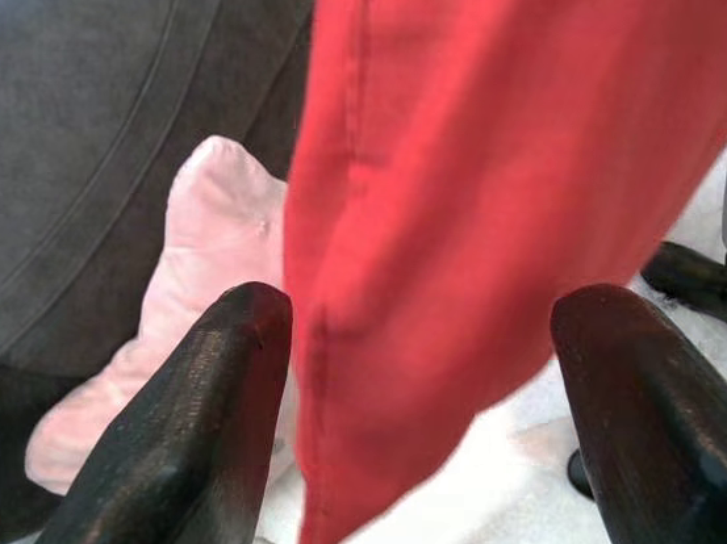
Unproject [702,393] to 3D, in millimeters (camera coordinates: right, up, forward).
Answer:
(41, -15, 62)

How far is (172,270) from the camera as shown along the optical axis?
0.556 m

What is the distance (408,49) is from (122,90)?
526 mm

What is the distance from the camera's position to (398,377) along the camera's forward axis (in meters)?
0.113

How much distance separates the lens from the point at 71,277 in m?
0.522

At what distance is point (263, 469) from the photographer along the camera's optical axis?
0.276ft

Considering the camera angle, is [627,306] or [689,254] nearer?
[627,306]

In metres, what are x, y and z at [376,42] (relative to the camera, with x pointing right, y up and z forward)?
(0.002, 0.039, 0.088)

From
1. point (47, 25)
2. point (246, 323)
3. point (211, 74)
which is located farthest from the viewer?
point (211, 74)

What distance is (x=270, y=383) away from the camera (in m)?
0.085

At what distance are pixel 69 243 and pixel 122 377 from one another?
0.474ft

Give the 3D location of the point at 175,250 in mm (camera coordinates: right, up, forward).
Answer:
(-194, 23, 555)

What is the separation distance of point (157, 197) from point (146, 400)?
1.813 feet

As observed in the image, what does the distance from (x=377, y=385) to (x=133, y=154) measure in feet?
1.685

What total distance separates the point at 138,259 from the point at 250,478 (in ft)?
1.783

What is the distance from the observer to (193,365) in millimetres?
69

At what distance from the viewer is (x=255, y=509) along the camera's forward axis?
3.16 inches

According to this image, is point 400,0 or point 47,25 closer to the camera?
point 400,0

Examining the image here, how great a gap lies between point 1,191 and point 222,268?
0.209 m

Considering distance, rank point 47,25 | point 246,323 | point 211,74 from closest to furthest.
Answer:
point 246,323
point 47,25
point 211,74

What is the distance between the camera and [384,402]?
0.117m

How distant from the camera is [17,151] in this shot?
0.500 meters
